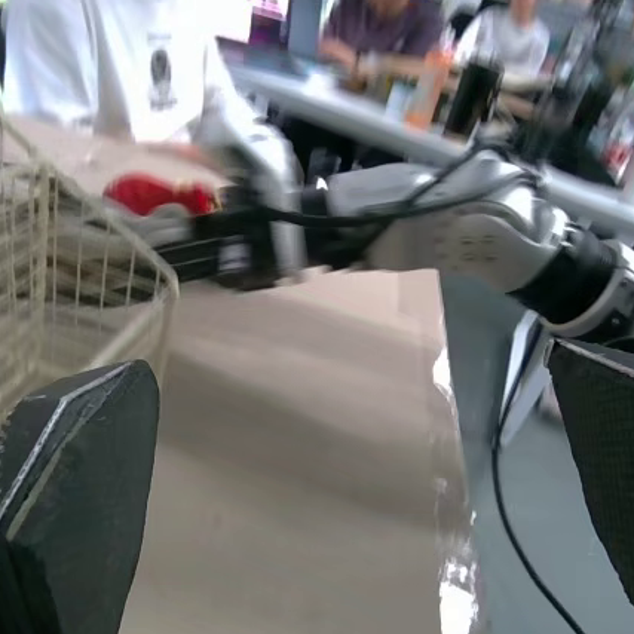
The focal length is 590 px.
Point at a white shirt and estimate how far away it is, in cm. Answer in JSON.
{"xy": [110, 57], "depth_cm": 92.5}
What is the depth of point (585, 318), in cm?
35.6
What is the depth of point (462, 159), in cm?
34.5
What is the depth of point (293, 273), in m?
0.353
